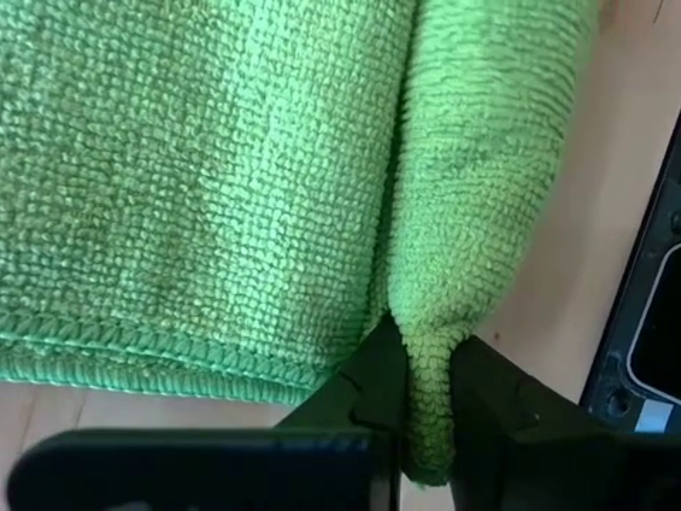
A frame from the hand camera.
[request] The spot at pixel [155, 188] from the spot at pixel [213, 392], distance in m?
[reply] Around 0.039 metres
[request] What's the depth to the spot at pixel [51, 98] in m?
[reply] Around 0.076 metres
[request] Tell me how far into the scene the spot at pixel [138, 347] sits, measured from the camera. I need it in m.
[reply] Around 0.085 metres
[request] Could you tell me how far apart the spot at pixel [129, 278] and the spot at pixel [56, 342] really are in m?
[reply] Around 0.015 metres
